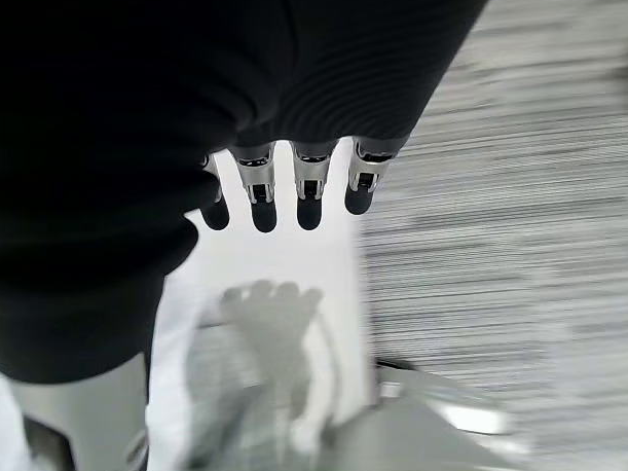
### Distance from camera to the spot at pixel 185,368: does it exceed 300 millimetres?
no

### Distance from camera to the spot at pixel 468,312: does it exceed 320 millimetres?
yes

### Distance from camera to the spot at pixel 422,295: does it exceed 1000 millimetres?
no

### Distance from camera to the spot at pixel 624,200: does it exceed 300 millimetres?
yes

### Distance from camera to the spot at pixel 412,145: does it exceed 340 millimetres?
yes

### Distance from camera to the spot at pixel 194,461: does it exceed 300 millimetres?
no

